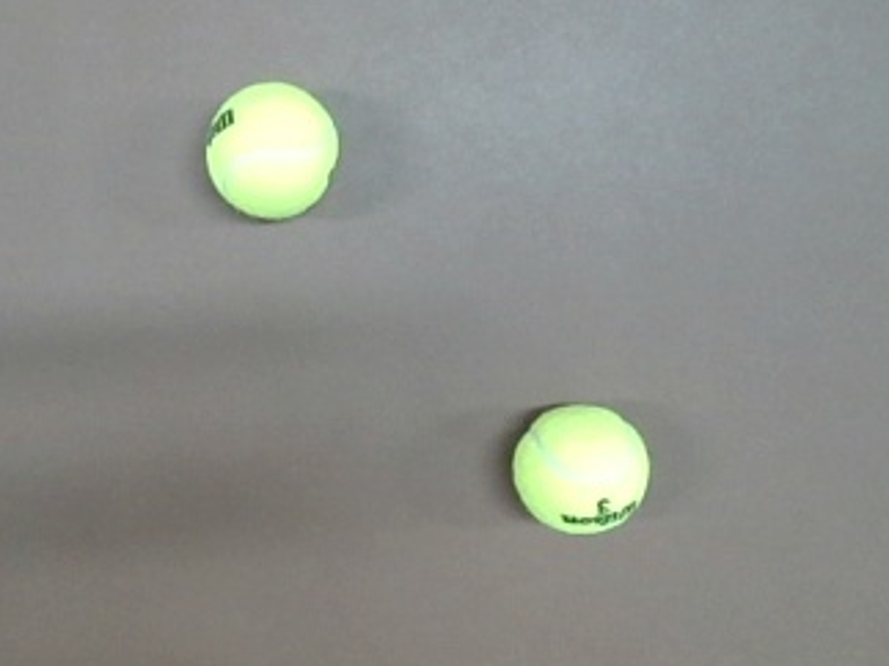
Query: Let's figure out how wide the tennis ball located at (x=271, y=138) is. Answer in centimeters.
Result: 6.4 cm wide.
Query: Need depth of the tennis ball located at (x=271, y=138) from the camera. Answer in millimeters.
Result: Estimated at 516 mm.
